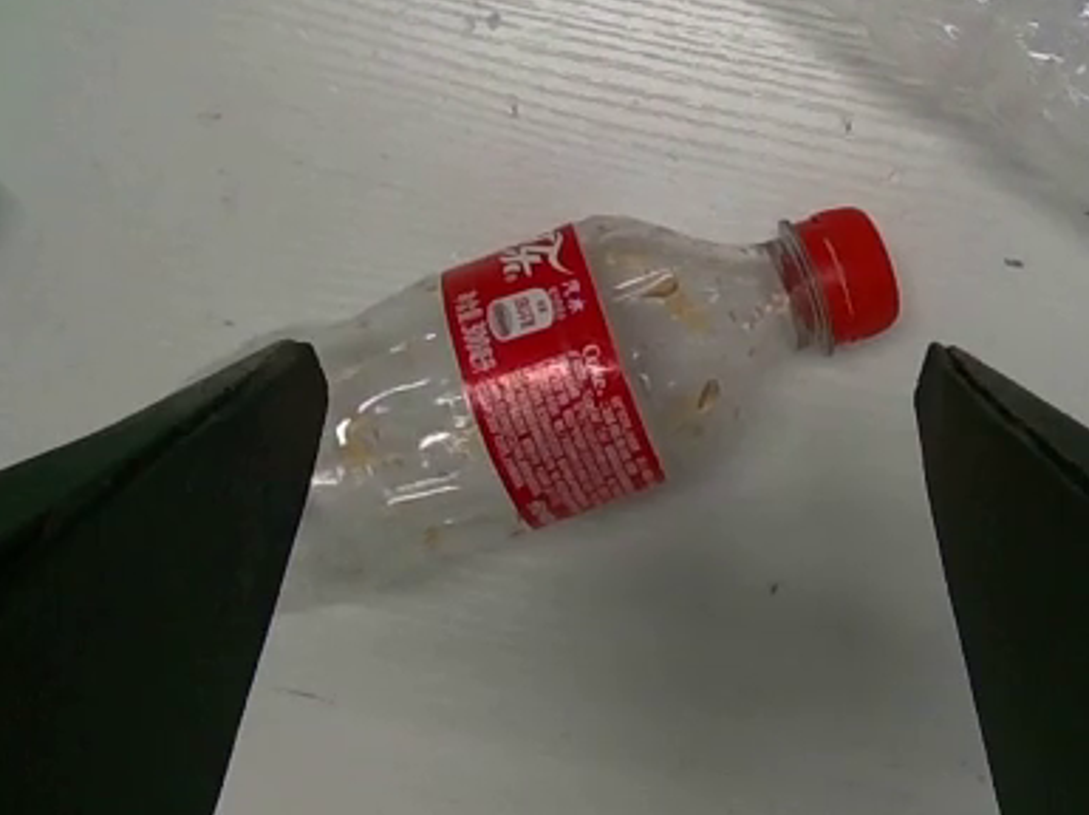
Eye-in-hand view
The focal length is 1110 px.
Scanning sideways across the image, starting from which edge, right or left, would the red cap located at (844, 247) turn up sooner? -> Right
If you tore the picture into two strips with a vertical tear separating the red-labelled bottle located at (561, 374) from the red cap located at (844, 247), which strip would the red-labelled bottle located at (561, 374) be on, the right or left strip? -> Left
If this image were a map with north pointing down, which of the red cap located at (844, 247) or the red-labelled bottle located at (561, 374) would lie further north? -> The red-labelled bottle
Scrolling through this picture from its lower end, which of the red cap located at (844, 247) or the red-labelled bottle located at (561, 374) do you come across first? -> The red-labelled bottle
